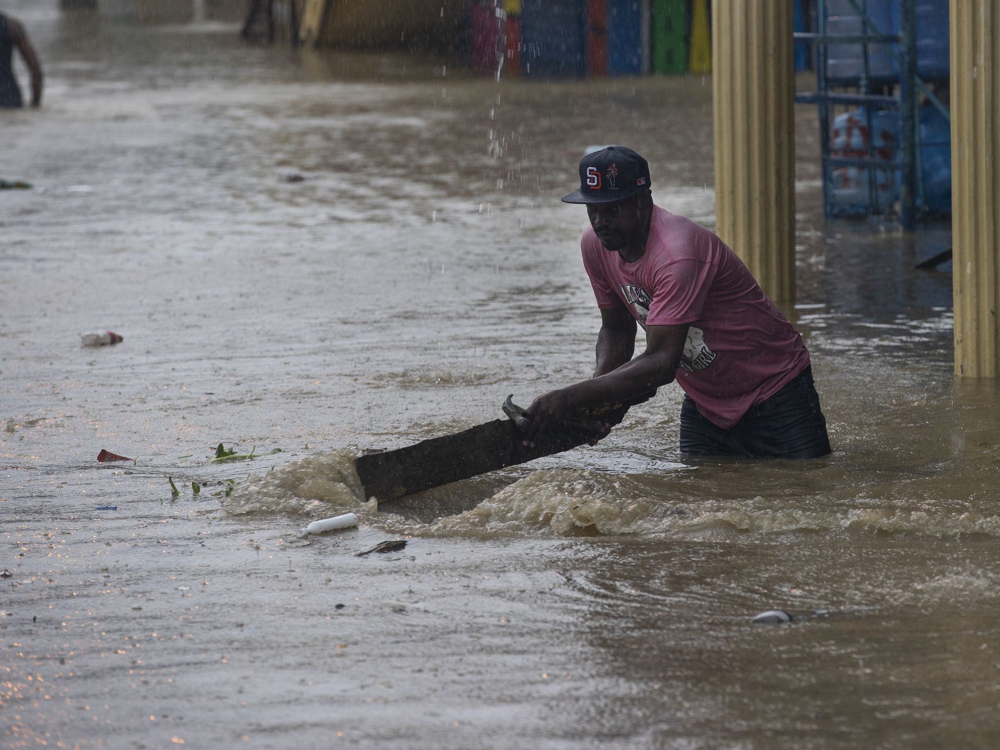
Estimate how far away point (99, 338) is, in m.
17.64
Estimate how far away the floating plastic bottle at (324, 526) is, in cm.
1096.9
